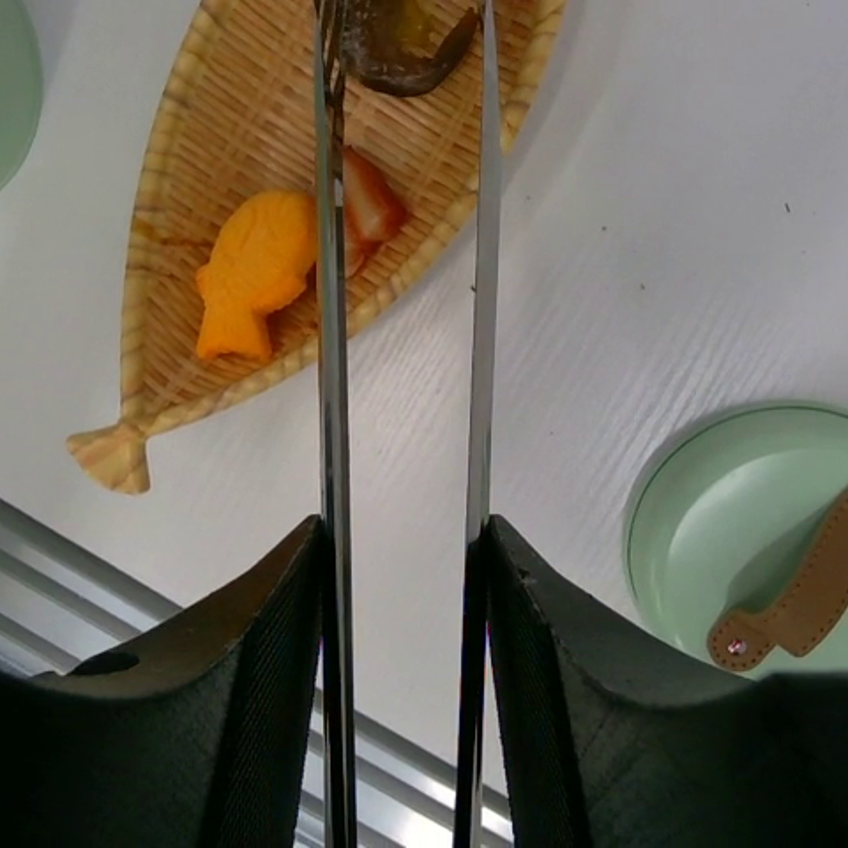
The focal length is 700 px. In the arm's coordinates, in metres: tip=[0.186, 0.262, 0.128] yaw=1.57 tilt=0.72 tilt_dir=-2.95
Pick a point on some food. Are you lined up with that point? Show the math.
Food: at (387, 30)
Spot straight below the gripper: (456, 432)
Gap right in the picture ≈ -0.023 m
Gap up in the picture ≈ 0.136 m
Picture right, in the arm's axes = (cos(yaw), sin(yaw)) = (cos(1.57), sin(1.57)) = (0.001, 1.000)
Picture up, in the arm's axes = (-sin(yaw), cos(yaw)) = (-1.000, 0.001)
Move = gap right × picture right + gap up × picture up = -0.023 × (0.001, 1.000) + 0.136 × (-1.000, 0.001) = (-0.136, -0.023) m
New position = tip + move = (0.186, 0.262) + (-0.136, -0.023) = (0.050, 0.239) m
Distance to move = √((-0.136)² + (-0.023)²) = 0.138 m
Lined up (within 0.02 m)? 0.138 ≥ 0.02, so no
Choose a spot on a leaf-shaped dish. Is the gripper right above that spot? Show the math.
Leaf-shaped dish: at (234, 124)
Spot straight below the gripper: (456, 432)
Gap right in the picture ≈ -0.077 m
Gap up in the picture ≈ 0.108 m
Picture right, in the arm's axes = (cos(yaw), sin(yaw)) = (cos(1.57), sin(1.57)) = (0.001, 1.000)
Picture up, in the arm's axes = (-sin(yaw), cos(yaw)) = (-1.000, 0.001)
Move = gap right × picture right + gap up × picture up = -0.077 × (0.001, 1.000) + 0.108 × (-1.000, 0.001) = (-0.108, -0.077) m
New position = tip + move = (0.186, 0.262) + (-0.108, -0.077) = (0.078, 0.185) m
Distance to move = √((-0.108)² + (-0.077)²) = 0.133 m
Lined up (within 0.02 m)? 0.133 ≥ 0.02, so no
